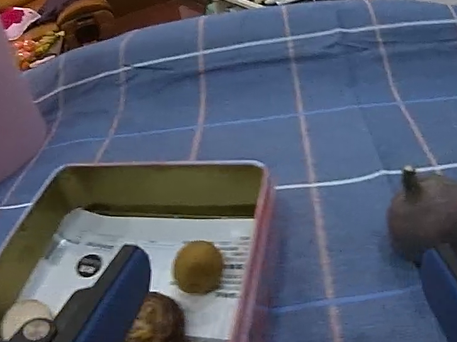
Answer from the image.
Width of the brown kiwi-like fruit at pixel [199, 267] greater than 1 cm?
Yes.
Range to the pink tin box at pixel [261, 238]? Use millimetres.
~174 mm.
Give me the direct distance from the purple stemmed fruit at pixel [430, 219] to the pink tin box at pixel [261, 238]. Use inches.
~3.2 in.
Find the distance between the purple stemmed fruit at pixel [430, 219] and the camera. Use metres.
~0.174 m.
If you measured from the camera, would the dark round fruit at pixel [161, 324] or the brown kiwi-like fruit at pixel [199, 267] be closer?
The dark round fruit.
